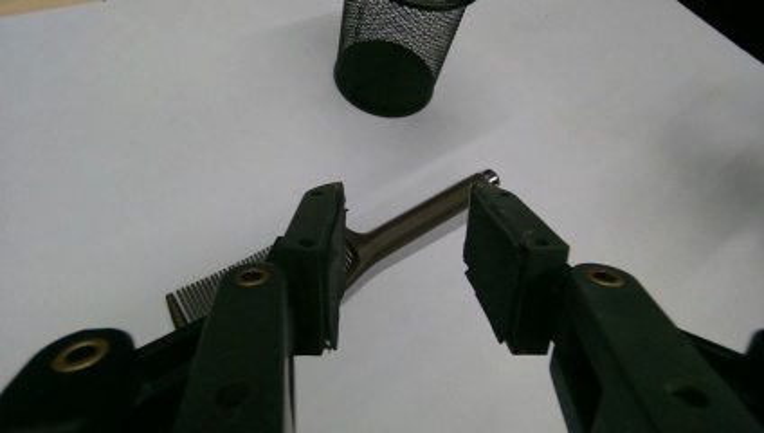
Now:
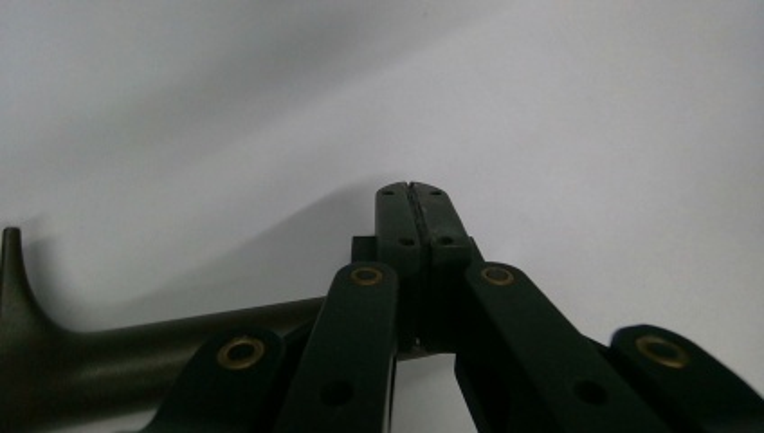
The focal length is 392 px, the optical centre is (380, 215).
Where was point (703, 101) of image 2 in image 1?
[610, 158]
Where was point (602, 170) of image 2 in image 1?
[562, 186]
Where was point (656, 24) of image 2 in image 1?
[580, 126]
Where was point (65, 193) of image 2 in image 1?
[353, 189]
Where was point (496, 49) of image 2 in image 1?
[505, 139]
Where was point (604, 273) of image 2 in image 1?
[570, 228]
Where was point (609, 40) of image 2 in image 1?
[558, 133]
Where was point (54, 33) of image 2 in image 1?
[343, 137]
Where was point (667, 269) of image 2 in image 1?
[602, 229]
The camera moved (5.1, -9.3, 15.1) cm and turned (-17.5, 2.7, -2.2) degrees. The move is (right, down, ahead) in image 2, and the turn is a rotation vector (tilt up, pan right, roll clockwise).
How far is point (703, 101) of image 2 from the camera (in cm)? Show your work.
Same point in image 1: (610, 158)
Lens distortion: small
Corrected for the turn = (610, 158) rotated by (17.5, -2.7, 2.2) degrees = (610, 39)
Disparity in x = 610 - 703 = -93 px
Pixels from centre = 610 - 380 = 230 px
Depth = (focal length * move right - pixels from centre * move ahead) / disparity = (392 * 5.1 - 230 * 15.1) / (-93) = (1999.2 - 3473) / (-93) = -1473.8 / (-93) = 15.8 cm
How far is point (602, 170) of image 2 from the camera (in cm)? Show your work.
Same point in image 1: (562, 186)
Lens distortion: small
Corrected for the turn = (562, 186) rotated by (17.5, -2.7, 2.2) degrees = (555, 68)
Disparity in y = 68 - 170 = -102 px
Pixels from centre = 68 - 215 = -147 px
Depth = (focal length * move down - pixels from centre * move ahead) / disparity = (392 * (-9.3) - (-147) * 15.1) / (-102) = (-3645.6 - (-2219.7)) / (-102) = -1425.9 / (-102) = 14.0 cm
